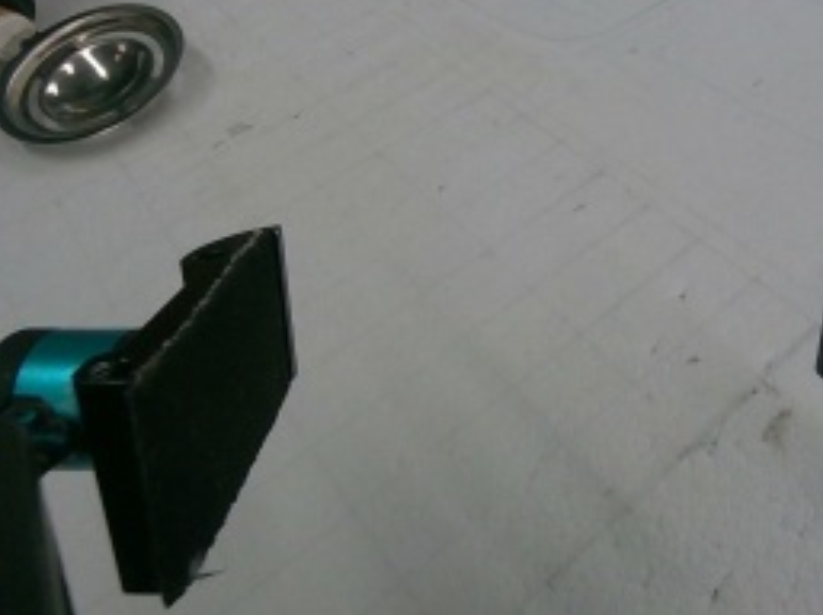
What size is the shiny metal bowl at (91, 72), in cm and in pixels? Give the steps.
Real size ≈ 7.1 cm
Edge pixels: (2, 123), (174, 25)
Size in pixels = √((174 - 2)² + (123 - 25)²) = 198 px
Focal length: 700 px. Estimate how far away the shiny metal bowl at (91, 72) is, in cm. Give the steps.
Distance from the camera = focal length × real size / size in pixels = 700 × 7.1 / 198 = 25.1 cm
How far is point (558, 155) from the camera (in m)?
0.229
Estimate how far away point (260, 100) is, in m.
0.261
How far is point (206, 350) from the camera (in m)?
0.074
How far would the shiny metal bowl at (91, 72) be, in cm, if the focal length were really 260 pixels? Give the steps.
Distance from the camera = focal length × real size / size in pixels = 260 × 7.1 / 198 = 9.3 cm
